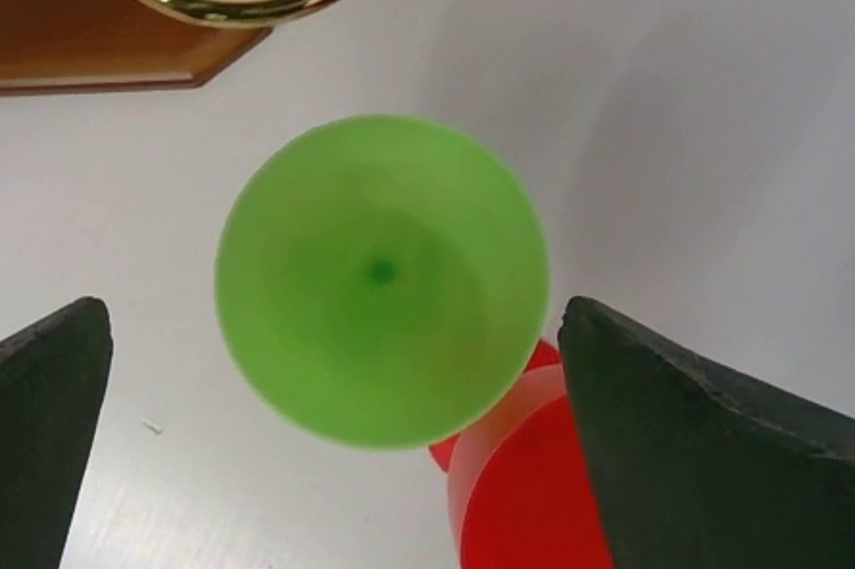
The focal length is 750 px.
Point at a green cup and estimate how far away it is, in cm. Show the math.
Position in the image: (385, 266)
Opposite edges: (216, 281), (548, 281)
Size in the image = 548 − 216 = 332 px
Physical size ≈ 8.4 cm
Distance from the camera = focal length × physical size / size in the image = 750 × 8.4 / 332 = 19.0 cm
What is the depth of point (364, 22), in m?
0.360
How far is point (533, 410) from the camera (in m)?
0.184
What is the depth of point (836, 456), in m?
0.074
